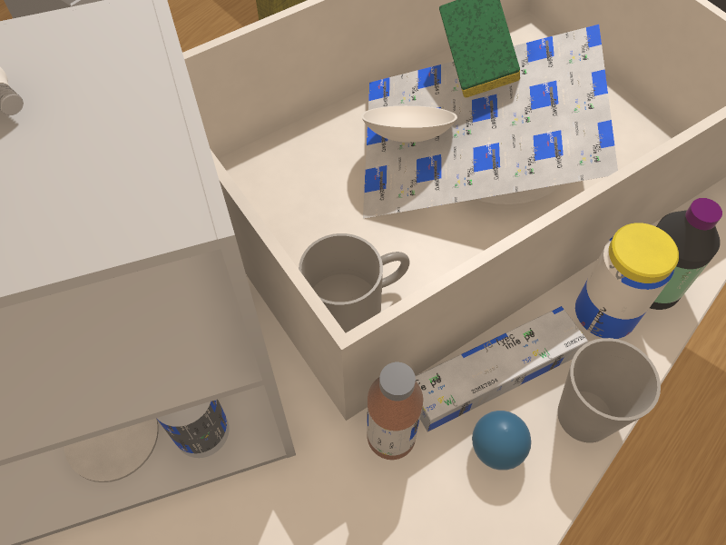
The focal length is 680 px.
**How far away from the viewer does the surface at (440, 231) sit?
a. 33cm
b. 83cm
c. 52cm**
b. 83cm

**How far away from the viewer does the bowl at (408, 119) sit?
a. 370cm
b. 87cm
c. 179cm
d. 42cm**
b. 87cm

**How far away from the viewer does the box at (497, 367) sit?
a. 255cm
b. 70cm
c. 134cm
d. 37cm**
b. 70cm

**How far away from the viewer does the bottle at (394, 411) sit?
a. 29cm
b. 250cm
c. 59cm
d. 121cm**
c. 59cm

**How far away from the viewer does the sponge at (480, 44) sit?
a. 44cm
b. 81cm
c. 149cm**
b. 81cm

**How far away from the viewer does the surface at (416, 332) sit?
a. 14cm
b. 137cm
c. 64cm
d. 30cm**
c. 64cm

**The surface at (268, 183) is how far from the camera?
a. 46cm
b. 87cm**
b. 87cm

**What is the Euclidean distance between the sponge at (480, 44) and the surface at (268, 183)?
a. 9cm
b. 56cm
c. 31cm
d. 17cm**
c. 31cm

